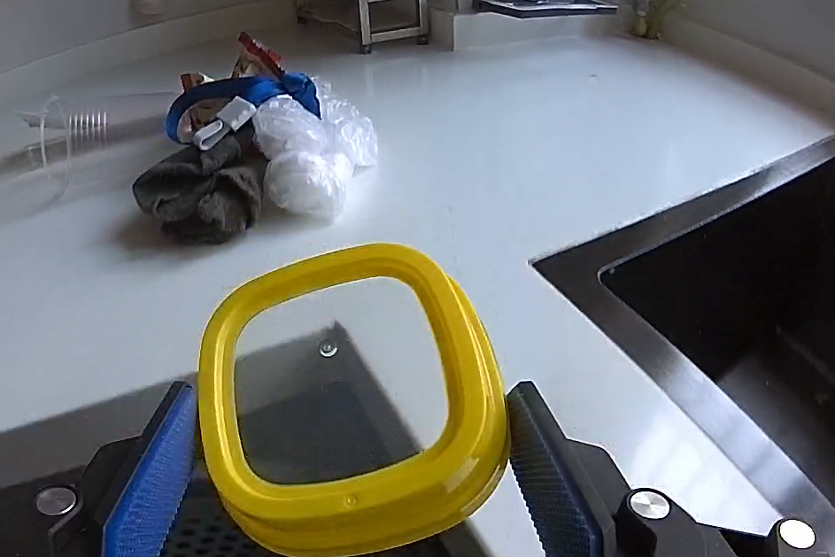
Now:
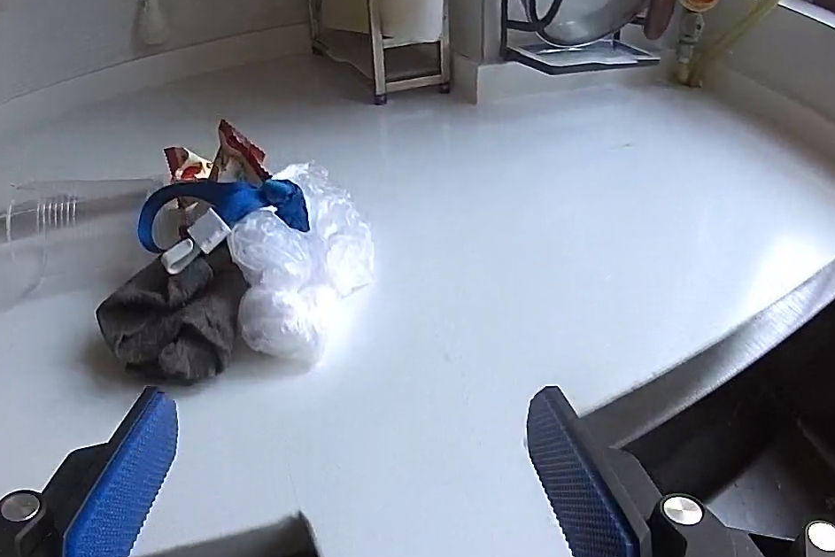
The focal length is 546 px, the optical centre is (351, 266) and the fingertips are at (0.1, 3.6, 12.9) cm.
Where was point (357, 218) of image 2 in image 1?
[360, 114]
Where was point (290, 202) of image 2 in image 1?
[305, 90]
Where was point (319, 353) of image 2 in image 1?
[338, 209]
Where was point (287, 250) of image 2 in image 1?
[307, 121]
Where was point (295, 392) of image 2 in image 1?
[319, 241]
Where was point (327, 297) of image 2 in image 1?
[343, 163]
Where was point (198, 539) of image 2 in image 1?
[246, 353]
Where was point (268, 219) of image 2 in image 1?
[288, 102]
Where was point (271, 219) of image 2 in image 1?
[290, 102]
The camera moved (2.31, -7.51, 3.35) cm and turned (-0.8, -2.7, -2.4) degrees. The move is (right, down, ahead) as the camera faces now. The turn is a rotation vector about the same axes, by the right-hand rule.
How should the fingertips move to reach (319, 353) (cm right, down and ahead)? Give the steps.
Same point in image 1: (338, 209)
Lens distortion: small
Corrected for the turn = (338, 209) rotated by (0.8, 2.7, 2.4) degrees = (366, 201)
Disparity in y = 201 − 353 = -152 px
Pixels from centre = 201 − 266 = -65 px
Depth = (focal length × move down − pixels from centre × move ahead) / disparity = (546 × (-7.51) − (-65) × 3.35) / (-152) = (-4100.46 − (-217.75)) / (-152) = -3882.71 / (-152) = 25.5 cm
Right of the camera = (x − centre x) × depth / focal length = (319 − 351) × 25.5 / 546 = -1.5 cm
Down from the camera = (y − centre y) × depth / focal length = (353 − 266) × 25.5 / 546 = 4.1 cm
From the fingertips = (right, down, depth) − fingertips = (-1.5, 4.1, 25.5) − (0.1, 3.6, 12.9) = (-1.6, 0.5, 12.6) cm
Between the fingers? no
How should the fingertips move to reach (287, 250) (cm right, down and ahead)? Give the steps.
Same point in image 1: (307, 121)
Lens distortion: small
Corrected for the turn = (307, 121) rotated by (0.8, 2.7, 2.4) degrees = (339, 112)
Disparity in y = 112 − 250 = -138 px
Pixels from centre = 112 − 266 = -154 px
Depth = (focal length × move down − pixels from centre × move ahead) / disparity = (546 × (-7.51) − (-154) × 3.35) / (-138) = (-4100.46 − (-515.9)) / (-138) = -3584.56 / (-138) = 26.0 cm
Right of the camera = (x − centre x) × depth / focal length = (287 − 351) × 26.0 / 546 = -3.0 cm
Down from the camera = (y − centre y) × depth / focal length = (250 − 266) × 26.0 / 546 = -0.8 cm
From the fingertips = (right, down, depth) − fingertips = (-3.0, -0.8, 26.0) − (0.1, 3.6, 12.9) = (-3.1, -4.4, 13.1) cm
Between the fingers? no
